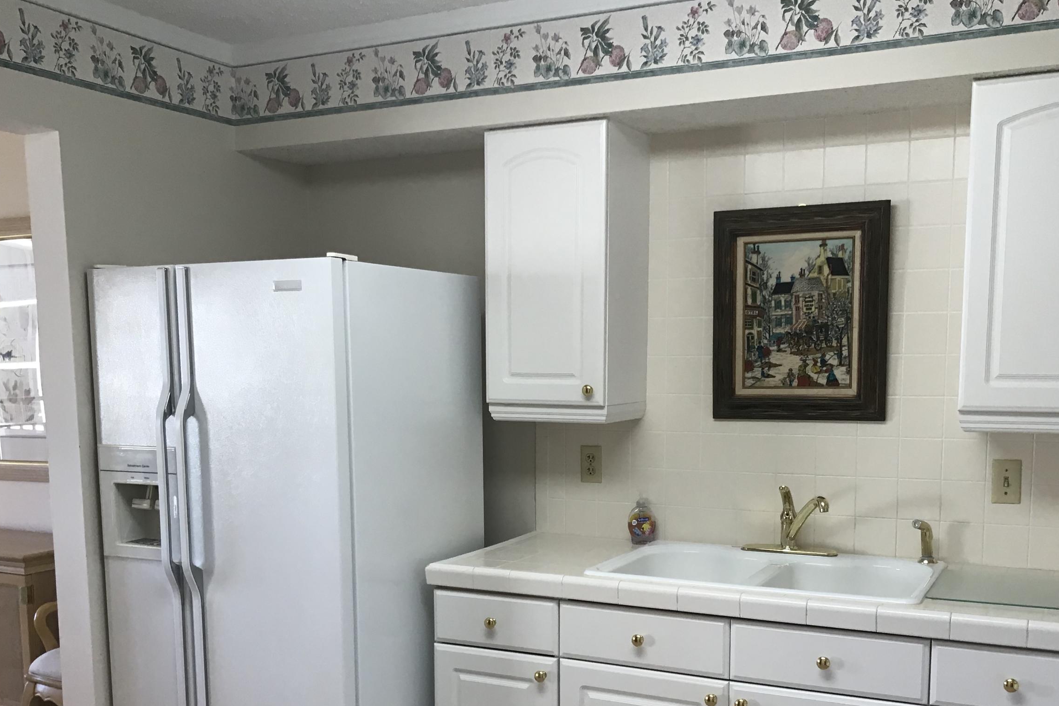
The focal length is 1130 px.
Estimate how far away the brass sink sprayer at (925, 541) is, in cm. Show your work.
Opposite edges: (921, 519), (928, 563)
Physical size ~ 11.9 cm
Apparent size = sqrt((928 - 921)**2 + (563 - 519)**2) = 45 px
Distance from the camera = focal length * physical size / apparent size = 1130 * 11.9 / 45 = 298.8 cm
